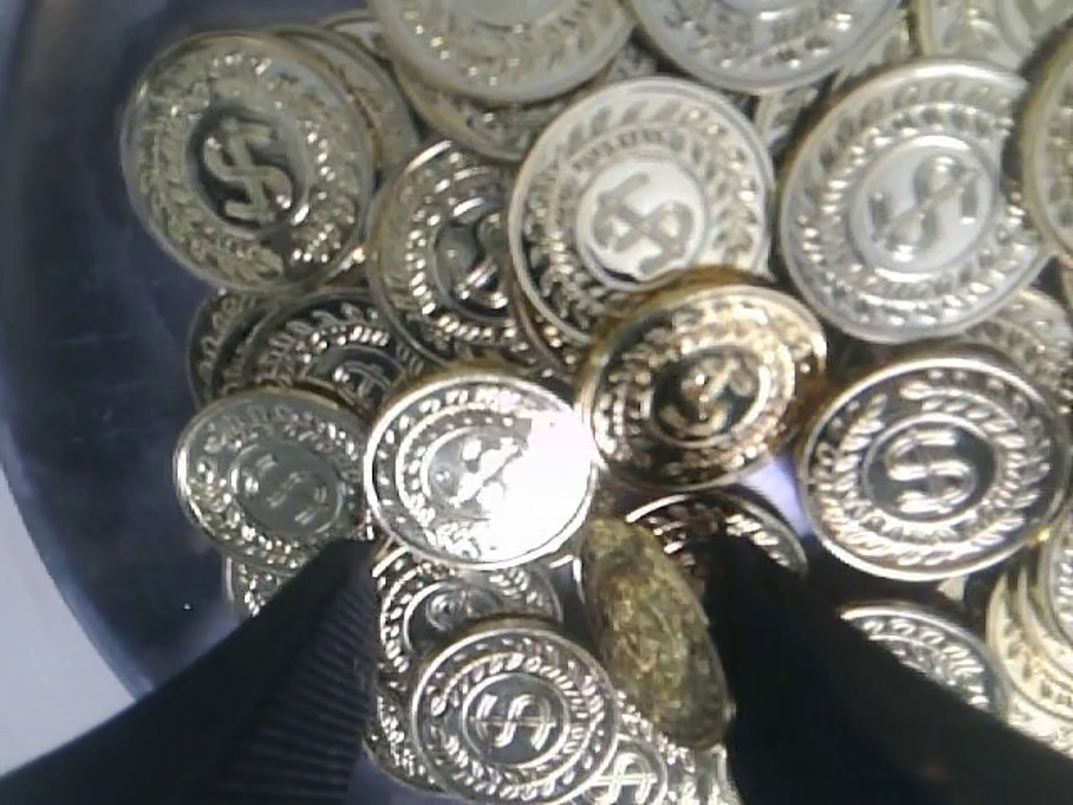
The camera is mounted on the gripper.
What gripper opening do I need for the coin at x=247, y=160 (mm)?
I'd put it at 33 mm.
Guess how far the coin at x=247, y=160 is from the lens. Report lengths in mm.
About 110 mm.
